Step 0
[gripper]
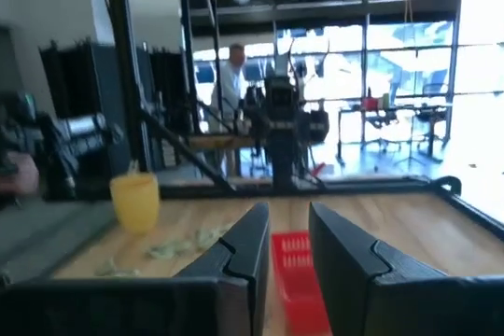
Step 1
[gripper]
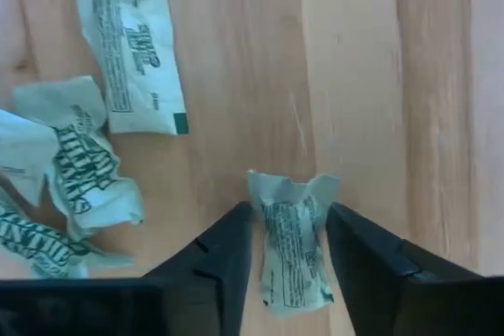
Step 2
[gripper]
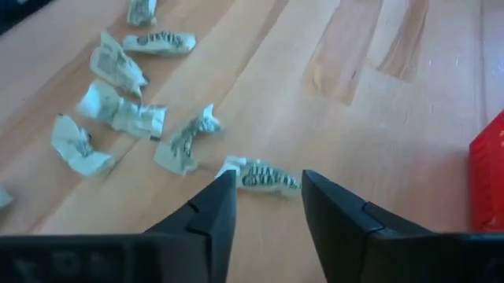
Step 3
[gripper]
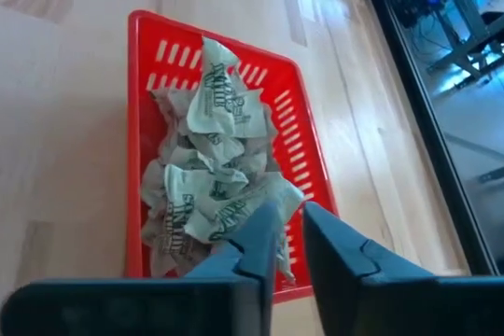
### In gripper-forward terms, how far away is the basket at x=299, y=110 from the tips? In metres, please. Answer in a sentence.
To be level with the basket at x=299, y=110, the gripper must still advance 0.110 metres.

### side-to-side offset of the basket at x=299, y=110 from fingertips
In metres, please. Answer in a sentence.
The horizontal offset in the image from the tool tip to the basket at x=299, y=110 is 0.011 metres to the right.

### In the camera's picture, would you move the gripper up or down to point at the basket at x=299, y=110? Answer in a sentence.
For the fingers to point right at the basket at x=299, y=110, the wrist-cam view says move up.

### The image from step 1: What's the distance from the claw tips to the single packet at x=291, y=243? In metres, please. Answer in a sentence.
The gap between the jaw tips and the single packet at x=291, y=243 is about 0.009 metres.

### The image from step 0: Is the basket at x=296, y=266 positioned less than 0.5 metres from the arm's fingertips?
Yes.

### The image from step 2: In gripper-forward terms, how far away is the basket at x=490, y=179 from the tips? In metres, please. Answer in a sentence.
In the gripper's forward direction, the gap from the tips to the basket at x=490, y=179 measures 0.034 metres.

